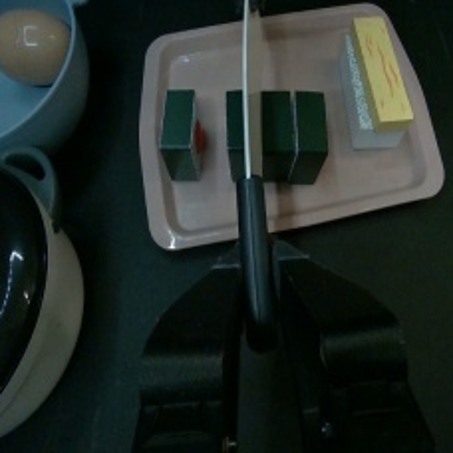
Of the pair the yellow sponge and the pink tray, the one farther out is the pink tray.
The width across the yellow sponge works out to 2.7 centimeters.
